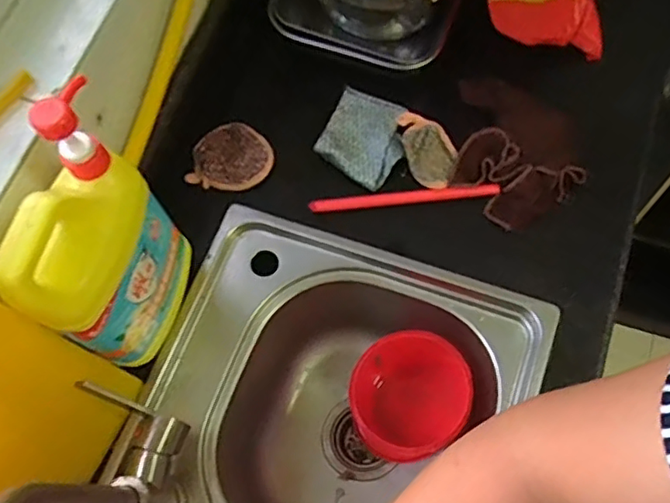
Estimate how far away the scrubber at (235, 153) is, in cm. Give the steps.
Opposite edges: (191, 157), (275, 157)
Physical size ≈ 9.8 cm
Apparent size = 275 - 191 = 84 px
Focal length ≈ 580 px
Distance from the camera = focal length × physical size / apparent size = 580 × 9.8 / 84 = 67.7 cm
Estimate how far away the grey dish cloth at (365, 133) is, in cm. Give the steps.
Opposite edges: (390, 101), (347, 178)
Physical size ≈ 10.3 cm
Apparent size = √((390 - 347)² + (178 - 101)²) = 88 px
Distance from the camera = focal length × physical size / apparent size = 580 × 10.3 / 88 = 67.9 cm
